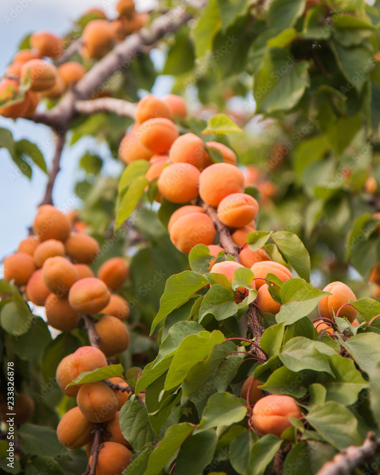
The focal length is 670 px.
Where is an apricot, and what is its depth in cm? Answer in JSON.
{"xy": [274, 414], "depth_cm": 59.9}
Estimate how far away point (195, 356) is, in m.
0.641
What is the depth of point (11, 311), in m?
0.891
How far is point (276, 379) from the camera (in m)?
0.620
